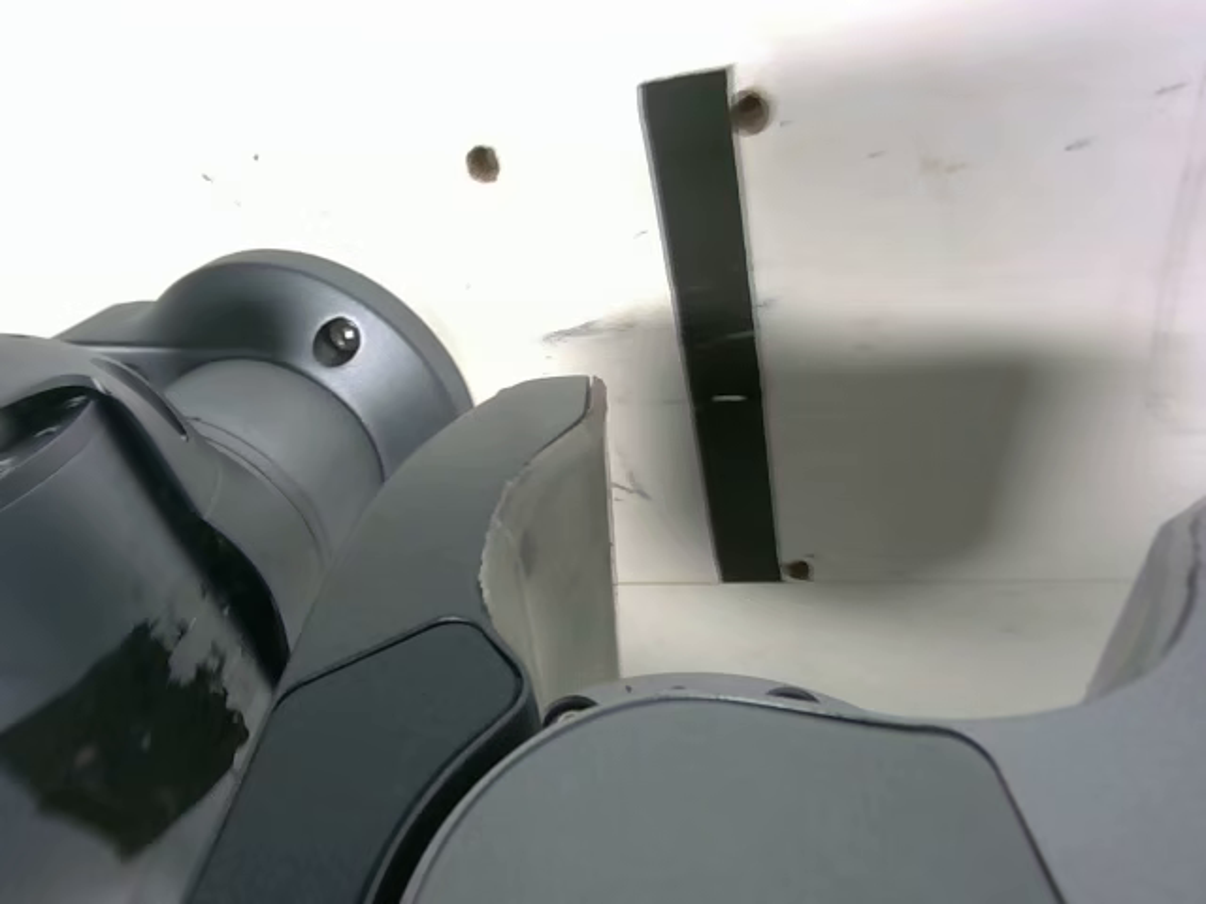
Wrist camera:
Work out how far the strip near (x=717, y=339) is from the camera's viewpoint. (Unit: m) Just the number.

0.192

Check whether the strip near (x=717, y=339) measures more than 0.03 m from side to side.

No

